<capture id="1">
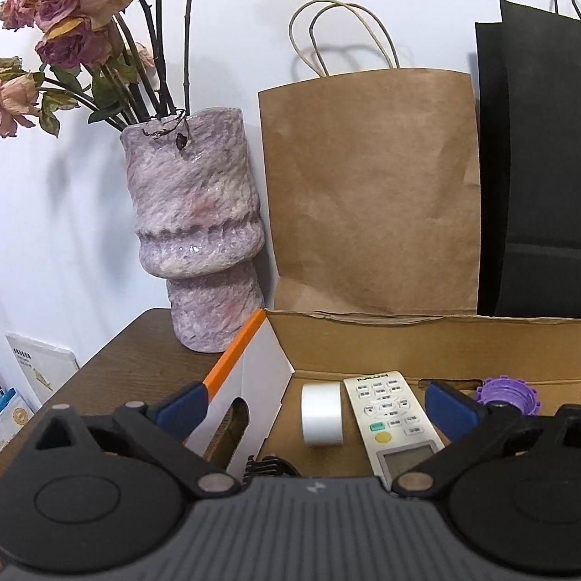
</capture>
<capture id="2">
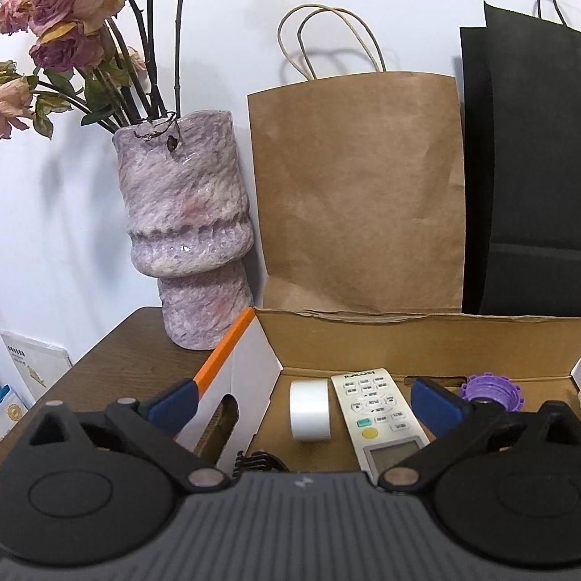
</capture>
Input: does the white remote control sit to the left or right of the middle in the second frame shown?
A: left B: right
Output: B
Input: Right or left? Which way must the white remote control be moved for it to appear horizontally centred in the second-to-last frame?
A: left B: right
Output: A
